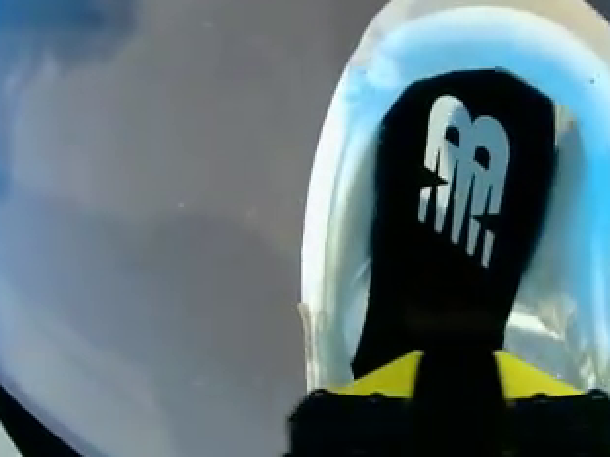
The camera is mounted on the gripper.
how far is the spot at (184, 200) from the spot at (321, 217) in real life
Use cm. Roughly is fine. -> Around 14 centimetres.
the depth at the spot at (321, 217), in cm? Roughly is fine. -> Around 11 centimetres.
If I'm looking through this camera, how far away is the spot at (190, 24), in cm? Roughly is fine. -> Around 19 centimetres.
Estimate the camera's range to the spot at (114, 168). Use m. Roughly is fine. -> Around 0.24 metres.
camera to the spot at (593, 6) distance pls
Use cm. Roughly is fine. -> Around 12 centimetres.
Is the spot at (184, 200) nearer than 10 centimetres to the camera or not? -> Nope.
